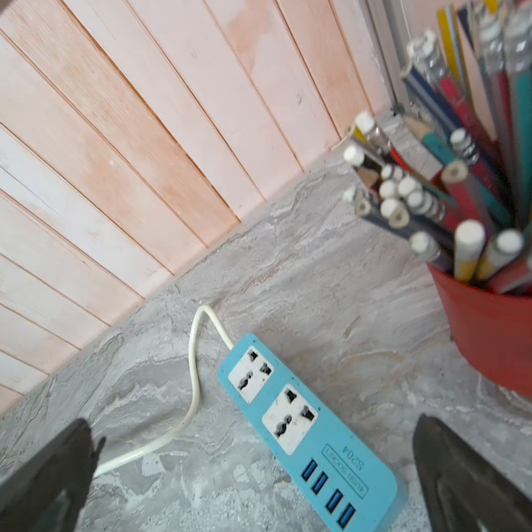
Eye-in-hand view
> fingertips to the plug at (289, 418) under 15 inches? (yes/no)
yes
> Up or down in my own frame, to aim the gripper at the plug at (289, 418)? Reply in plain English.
In the gripper frame, pointing straight at the plug at (289, 418) requires the gripper to move down.
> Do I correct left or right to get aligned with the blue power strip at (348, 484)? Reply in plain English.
To line up with the blue power strip at (348, 484), the gripper must shift right.
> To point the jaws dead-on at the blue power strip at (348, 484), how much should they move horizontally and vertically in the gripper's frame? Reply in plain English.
To line the gripper up with the blue power strip at (348, 484) in its own frame, it should move 5.6 centimeters right and 13.0 centimeters down.
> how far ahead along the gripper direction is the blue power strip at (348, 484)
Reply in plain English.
Depth-wise, along the approach, the blue power strip at (348, 484) lies in front of the fingers by 6.3 centimeters.
